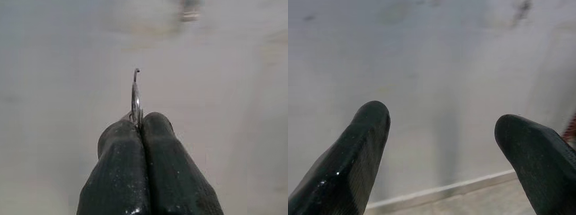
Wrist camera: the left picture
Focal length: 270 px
Query: does the spot at [258, 1] exceed 270 mm in distance from the camera
Result: Yes.
Query: Tell me which of the spot at [78, 3] and the spot at [155, 173] is more distant from the lens.
Result: The spot at [78, 3], it's more distant.
Query: what depth is the spot at [125, 35] at
(in mm)
Result: Somewhere near 431 mm.
Query: Compute the depth of the spot at [187, 170] in camera coordinates. (in mm)
Result: Looks like 66 mm.
Query: Is the spot at [158, 4] less than 300 mm from the camera?
Result: No.
Query: Check whether the distance from the camera to the spot at [276, 3] is below 260 mm.
Result: No.
